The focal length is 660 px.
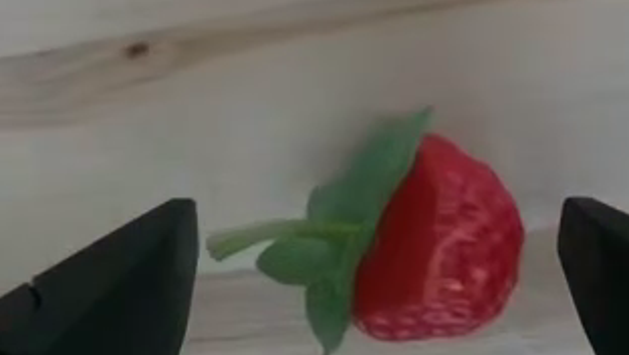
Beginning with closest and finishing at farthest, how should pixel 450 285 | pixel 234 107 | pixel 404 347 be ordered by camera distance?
pixel 450 285 < pixel 234 107 < pixel 404 347

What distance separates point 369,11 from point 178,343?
0.195 feet

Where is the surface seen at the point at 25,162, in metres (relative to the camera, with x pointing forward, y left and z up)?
(0.121, 0.053, 0.003)

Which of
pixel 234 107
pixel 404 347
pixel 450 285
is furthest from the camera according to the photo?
pixel 404 347

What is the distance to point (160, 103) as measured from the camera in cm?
11.3

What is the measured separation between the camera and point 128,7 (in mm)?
106

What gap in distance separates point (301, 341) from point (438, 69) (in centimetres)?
6.2

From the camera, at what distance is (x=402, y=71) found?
0.353 feet

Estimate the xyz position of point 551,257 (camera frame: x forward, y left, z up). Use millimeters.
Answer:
(121, -44, -15)

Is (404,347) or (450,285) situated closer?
(450,285)

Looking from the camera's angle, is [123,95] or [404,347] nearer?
[123,95]

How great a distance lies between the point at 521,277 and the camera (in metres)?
0.124

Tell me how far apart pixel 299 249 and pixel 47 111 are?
5.3 centimetres

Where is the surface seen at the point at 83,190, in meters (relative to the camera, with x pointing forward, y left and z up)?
(0.122, 0.043, -0.002)

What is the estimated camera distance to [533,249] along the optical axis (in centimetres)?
12.1

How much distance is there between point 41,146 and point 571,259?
0.306 feet

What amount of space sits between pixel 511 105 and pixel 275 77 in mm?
40

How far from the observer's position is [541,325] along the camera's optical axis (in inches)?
5.06

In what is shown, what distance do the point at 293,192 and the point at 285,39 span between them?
0.028 m

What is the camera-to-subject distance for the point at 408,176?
0.310ft

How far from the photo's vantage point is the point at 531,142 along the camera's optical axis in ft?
0.366

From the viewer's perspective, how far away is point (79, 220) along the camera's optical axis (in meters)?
0.125
